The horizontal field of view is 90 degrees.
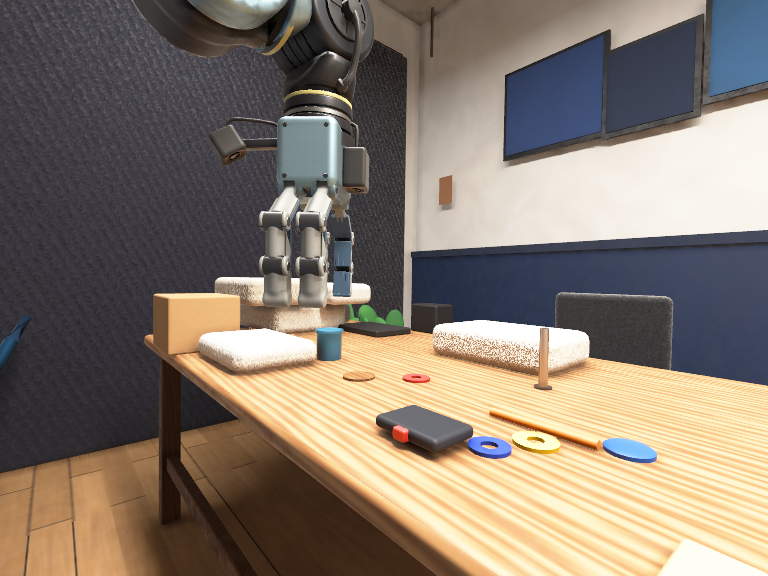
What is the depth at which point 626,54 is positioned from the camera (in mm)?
2391

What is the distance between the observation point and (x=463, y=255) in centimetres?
338.9

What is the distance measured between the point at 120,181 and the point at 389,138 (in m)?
2.17

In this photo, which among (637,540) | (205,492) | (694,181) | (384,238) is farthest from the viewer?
(384,238)

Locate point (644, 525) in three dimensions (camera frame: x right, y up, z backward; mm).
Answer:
(264, -241, -388)

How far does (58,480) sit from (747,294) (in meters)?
3.60

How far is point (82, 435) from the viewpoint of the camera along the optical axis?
6.930 ft

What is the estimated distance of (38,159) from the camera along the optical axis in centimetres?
196.3

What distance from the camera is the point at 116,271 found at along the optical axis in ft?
7.19

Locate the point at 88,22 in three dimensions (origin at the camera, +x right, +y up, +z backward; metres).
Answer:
(-1.604, 1.441, -2.078)

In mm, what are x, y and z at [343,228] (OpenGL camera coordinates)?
(-44, 65, -416)

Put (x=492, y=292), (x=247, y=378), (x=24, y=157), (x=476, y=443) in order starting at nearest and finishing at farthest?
(x=476, y=443)
(x=247, y=378)
(x=24, y=157)
(x=492, y=292)

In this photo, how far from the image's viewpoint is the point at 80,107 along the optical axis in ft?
6.78

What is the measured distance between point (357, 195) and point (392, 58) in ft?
4.45

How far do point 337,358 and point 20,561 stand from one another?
4.486ft

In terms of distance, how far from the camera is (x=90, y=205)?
2106 millimetres

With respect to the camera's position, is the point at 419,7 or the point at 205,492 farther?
the point at 419,7

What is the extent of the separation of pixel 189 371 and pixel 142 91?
2.04m

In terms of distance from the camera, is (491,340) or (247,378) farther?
(491,340)

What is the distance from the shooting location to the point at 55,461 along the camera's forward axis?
6.720 ft

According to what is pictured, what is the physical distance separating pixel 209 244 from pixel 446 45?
285.3 cm

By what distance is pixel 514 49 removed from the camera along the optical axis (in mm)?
3064
